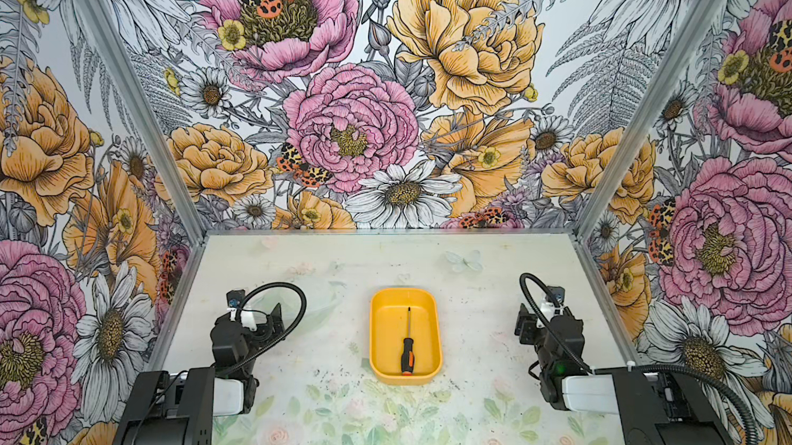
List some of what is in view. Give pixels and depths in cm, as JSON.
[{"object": "orange black handled screwdriver", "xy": [407, 358], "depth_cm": 93.1}, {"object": "yellow plastic bin", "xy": [388, 306], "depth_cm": 103.5}]
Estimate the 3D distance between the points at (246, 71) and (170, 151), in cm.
31.6
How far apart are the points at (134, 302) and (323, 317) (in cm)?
44.7
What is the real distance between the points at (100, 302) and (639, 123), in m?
1.285
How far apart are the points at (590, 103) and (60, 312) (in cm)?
121.0
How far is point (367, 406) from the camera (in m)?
0.899
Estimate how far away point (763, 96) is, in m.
0.700
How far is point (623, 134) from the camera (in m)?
1.029
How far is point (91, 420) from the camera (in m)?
0.805
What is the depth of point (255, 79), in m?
0.923
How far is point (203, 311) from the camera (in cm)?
106.8
